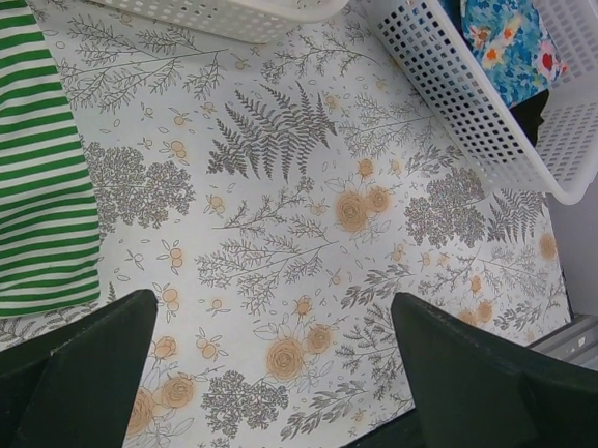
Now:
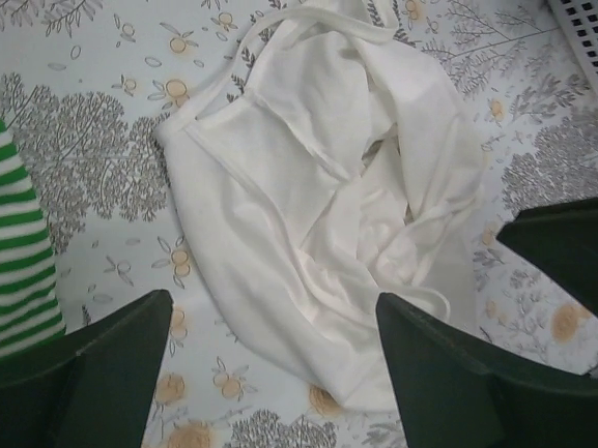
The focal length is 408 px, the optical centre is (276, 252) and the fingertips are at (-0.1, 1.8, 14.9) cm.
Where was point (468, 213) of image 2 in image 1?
[382, 238]
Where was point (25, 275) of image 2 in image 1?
[85, 248]
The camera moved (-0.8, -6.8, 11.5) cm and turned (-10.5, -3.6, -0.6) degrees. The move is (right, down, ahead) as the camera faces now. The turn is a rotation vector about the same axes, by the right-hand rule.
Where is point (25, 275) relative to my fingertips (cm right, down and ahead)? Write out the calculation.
Match in image 1: (85, 248)
Lens distortion: small
Corrected for the turn = (85, 248) rotated by (10.5, 3.6, 0.6) degrees = (113, 171)
Parallax in y = 171 − 275 = -104 px
Pixels from centre = 171 − 252 = -81 px
Depth = (focal length × move down − pixels from centre × move ahead) / parallax = (408 × (-6.8) − (-81) × 11.5) / (-104) = (-2774.4 − (-931.5)) / (-104) = -1842.9 / (-104) = 17.7 cm
Right of the camera ≈ -11.1 cm
Down from the camera ≈ 1.0 cm
Offset = (right, down, depth) − fingertips = (-11.1, 1.0, 17.7) − (-0.1, 1.8, 14.9) = (-11.0, -0.8, 2.8) cm
Between the fingers? no
